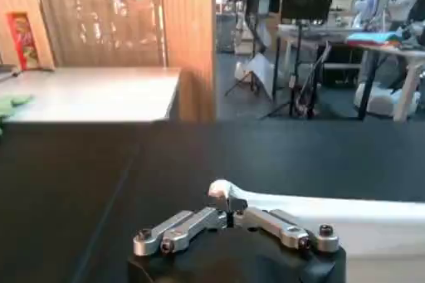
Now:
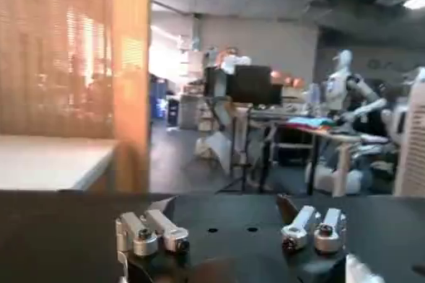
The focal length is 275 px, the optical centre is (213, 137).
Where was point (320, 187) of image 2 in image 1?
[373, 110]
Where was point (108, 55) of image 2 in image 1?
out of view
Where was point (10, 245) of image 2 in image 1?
[140, 173]
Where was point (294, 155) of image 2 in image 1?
[341, 76]
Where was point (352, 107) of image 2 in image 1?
[419, 16]
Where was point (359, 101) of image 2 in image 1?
out of view
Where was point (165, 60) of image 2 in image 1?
out of view
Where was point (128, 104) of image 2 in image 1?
[187, 28]
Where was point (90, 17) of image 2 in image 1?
out of view
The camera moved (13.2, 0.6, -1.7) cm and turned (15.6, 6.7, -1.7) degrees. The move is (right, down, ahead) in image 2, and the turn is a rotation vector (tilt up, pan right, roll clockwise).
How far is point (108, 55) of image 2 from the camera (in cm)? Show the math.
In image 1: out of view, so can't triangulate
Depth ≈ 126.6 cm
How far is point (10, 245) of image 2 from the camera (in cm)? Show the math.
In image 1: (140, 173)
Lens distortion: small
With the camera's turn undone = (140, 173) rotated by (-15.6, -6.7, 1.7) degrees = (94, 254)
Shift in x = 94 − 10 = 84 px
Pixels from centre = 94 − 213 = -119 px
Depth = (focal length × move right − pixels from centre × move ahead) ÷ shift = (275 × 13.2 − (-119) × (-1.7)) ÷ 84 = (3630 − 202.3) ÷ 84 = 3427.7 ÷ 84 = 40.8 cm
